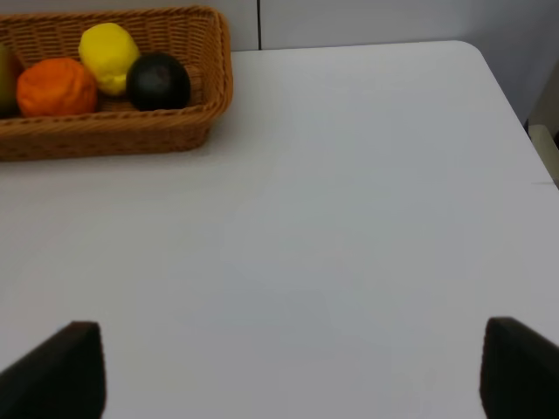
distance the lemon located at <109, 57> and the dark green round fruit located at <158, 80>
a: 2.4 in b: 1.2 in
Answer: a
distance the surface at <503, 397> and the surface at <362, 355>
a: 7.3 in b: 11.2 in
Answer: b
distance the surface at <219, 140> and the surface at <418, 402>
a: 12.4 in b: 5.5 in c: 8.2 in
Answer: a
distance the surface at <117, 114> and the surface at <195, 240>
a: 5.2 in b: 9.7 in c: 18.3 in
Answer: a
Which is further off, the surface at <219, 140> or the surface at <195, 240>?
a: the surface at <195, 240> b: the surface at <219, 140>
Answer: b
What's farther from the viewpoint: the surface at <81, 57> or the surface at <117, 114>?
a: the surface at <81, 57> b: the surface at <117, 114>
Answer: a
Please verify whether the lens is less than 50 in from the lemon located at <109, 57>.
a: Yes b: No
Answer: a
